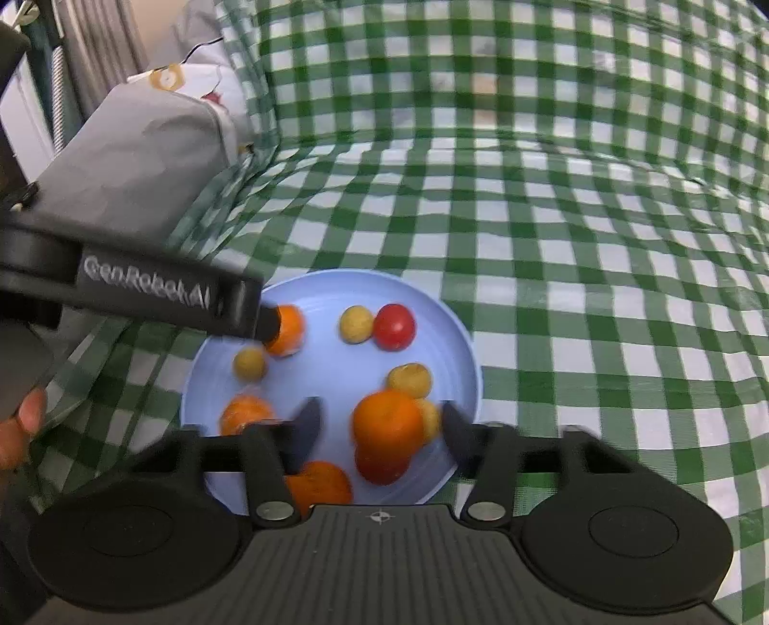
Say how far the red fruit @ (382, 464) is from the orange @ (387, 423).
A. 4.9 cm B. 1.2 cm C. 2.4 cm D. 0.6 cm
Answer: C.
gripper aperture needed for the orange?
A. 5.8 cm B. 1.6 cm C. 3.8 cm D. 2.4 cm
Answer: C.
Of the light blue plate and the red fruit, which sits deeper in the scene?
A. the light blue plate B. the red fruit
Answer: A.
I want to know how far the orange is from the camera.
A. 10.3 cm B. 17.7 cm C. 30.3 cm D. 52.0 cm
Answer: B.
